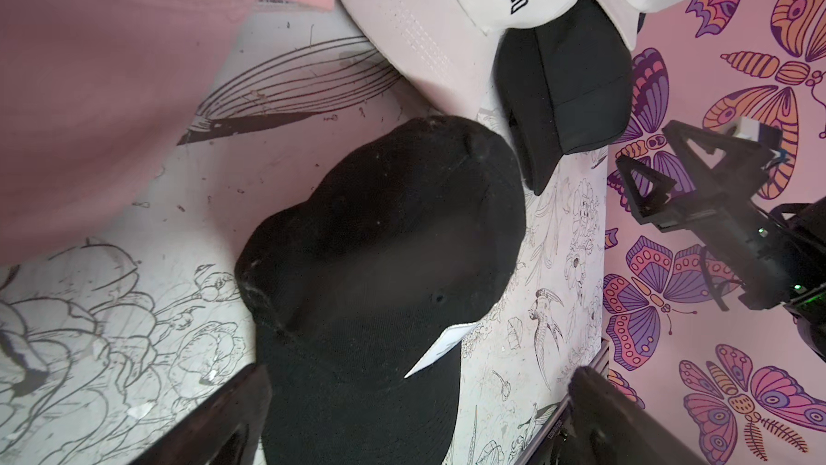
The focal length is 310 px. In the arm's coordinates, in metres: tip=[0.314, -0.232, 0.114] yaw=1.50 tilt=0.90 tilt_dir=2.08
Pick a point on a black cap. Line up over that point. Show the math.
Black cap: pixel (369, 254)
Where the gripper would land: (343, 340)
Offset right in the image: about 0.008 m
Offset up in the image: about 0.033 m
Image right, in the arm's axes = (cos(yaw), sin(yaw)) = (cos(1.50), sin(1.50)) = (0.071, 0.997)
Image up, in the arm's axes = (-sin(yaw), cos(yaw)) = (-0.997, 0.071)
Move = offset right * image right + offset up * image up = 0.008 * (0.071, 0.997) + 0.033 * (-0.997, 0.071) = (-0.032, 0.010) m
New position = tip + move = (0.314, -0.232) + (-0.032, 0.010) = (0.282, -0.222) m
Length of the move = sqrt((-0.032)^2 + 0.010^2) = 0.034 m
Already lined up (within 0.02 m)? 0.034 >= 0.02, so no
